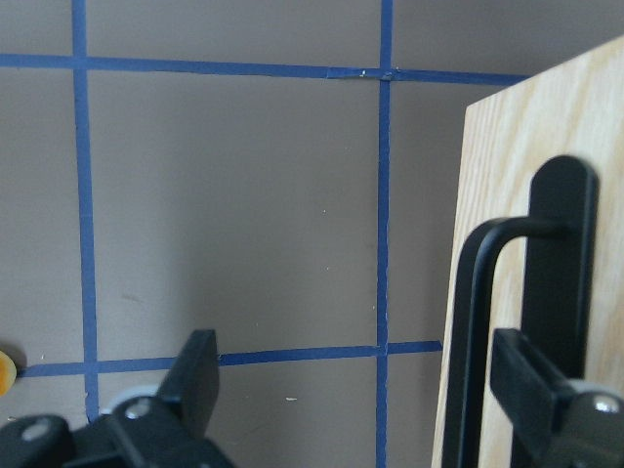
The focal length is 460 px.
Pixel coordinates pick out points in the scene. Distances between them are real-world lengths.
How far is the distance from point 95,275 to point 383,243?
0.773ft

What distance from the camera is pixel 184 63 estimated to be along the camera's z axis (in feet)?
1.19

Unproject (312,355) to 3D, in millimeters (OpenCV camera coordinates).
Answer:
(1, 104, 392)

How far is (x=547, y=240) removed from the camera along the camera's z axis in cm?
16.6

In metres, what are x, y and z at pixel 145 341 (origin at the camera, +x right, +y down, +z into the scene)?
(-0.135, 0.087, 0.371)

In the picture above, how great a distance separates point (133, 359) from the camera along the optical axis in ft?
1.22

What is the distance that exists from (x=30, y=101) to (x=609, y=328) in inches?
15.41

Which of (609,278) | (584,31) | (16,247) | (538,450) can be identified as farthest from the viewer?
(584,31)

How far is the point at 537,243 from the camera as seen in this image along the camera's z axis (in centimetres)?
17.0

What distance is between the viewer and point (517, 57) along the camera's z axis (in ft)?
1.32

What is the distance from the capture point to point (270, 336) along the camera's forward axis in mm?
385

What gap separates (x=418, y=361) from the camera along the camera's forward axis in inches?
15.98

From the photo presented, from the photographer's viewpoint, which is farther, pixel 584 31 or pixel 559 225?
pixel 584 31

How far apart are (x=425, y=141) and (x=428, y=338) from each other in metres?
0.17

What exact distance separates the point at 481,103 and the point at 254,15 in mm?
218

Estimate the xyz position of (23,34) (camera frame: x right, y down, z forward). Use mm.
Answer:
(-216, -150, 344)

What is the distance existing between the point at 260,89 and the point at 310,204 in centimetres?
10.2

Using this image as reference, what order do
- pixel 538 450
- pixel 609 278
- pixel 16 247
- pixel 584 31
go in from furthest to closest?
1. pixel 584 31
2. pixel 16 247
3. pixel 609 278
4. pixel 538 450

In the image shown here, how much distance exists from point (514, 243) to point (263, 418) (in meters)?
0.28

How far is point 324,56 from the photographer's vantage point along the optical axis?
1.238ft

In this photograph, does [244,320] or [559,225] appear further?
[244,320]

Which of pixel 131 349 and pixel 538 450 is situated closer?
pixel 538 450

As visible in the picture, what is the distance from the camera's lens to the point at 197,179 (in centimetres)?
36.9
